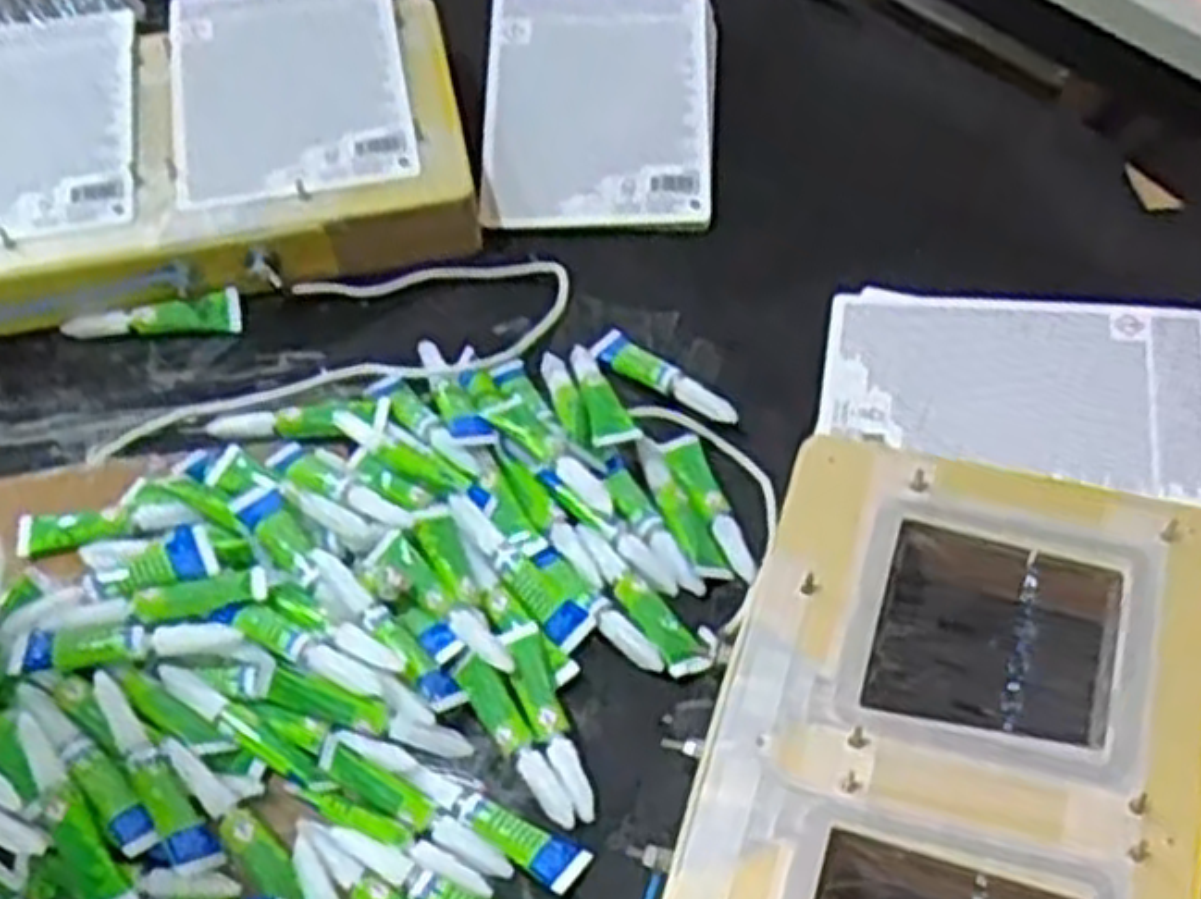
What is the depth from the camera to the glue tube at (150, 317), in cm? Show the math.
Edges: (62, 335), (241, 301)
True span across the view ≈ 8.6 cm
Apparent span = sqrt((241 - 62)^2 + (335 - 301)^2) = 182 px
Focal length ≈ 1350 px
Distance = focal length * true span / apparent span = 1350 * 8.6 / 182 = 63.8 cm
